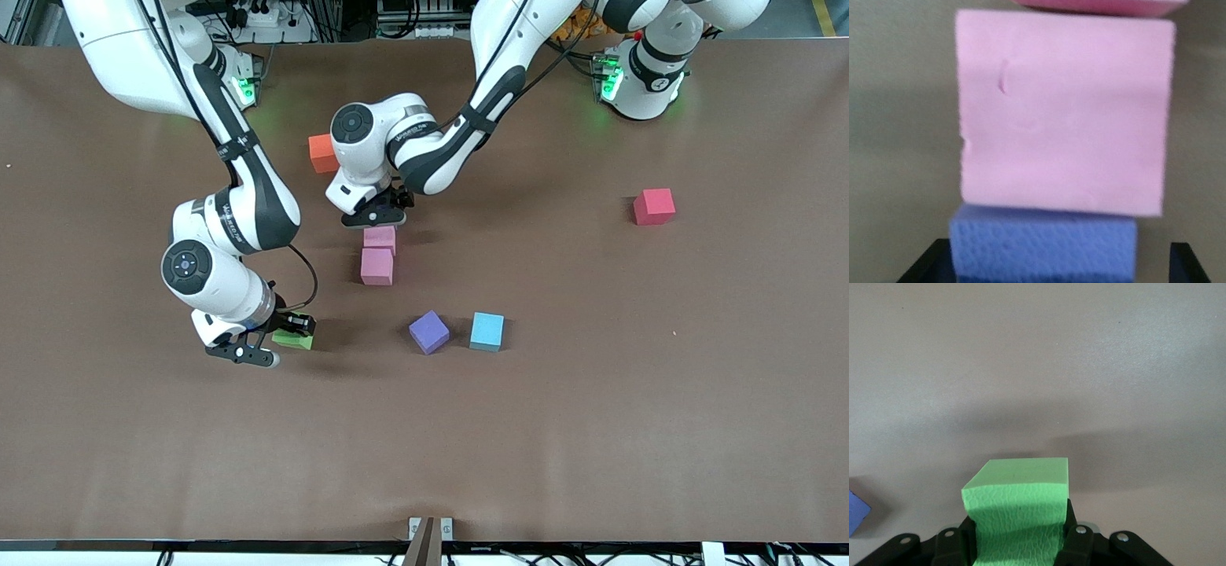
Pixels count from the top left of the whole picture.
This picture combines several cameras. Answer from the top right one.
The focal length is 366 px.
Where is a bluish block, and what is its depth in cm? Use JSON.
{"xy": [1045, 272], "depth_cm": 11.5}
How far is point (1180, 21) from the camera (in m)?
0.16
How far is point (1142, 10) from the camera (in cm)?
11.5
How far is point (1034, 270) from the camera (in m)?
0.11
